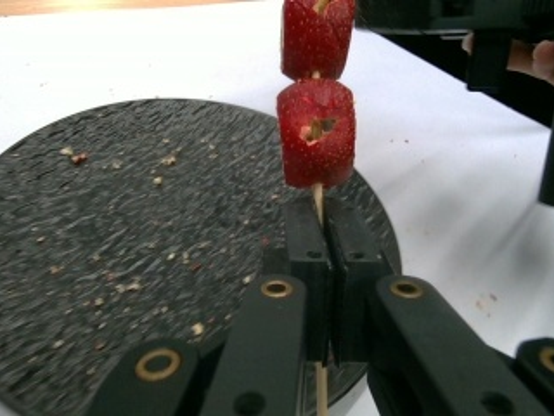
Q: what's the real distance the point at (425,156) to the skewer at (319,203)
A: approximately 23.9 cm
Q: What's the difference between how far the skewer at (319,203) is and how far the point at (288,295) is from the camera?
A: approximately 3.6 cm
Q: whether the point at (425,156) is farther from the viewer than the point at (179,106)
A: yep
